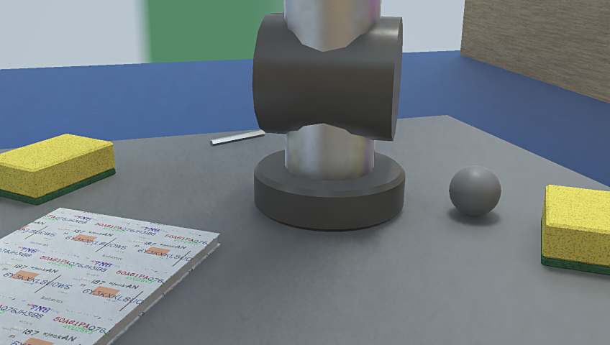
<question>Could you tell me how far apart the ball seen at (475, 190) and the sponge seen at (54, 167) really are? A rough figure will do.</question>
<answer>about 36 cm</answer>
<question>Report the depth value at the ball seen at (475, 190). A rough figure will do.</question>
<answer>about 53 cm</answer>
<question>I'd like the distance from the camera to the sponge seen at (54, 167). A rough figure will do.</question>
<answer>about 57 cm</answer>
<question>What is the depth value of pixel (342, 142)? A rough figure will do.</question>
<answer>about 52 cm</answer>
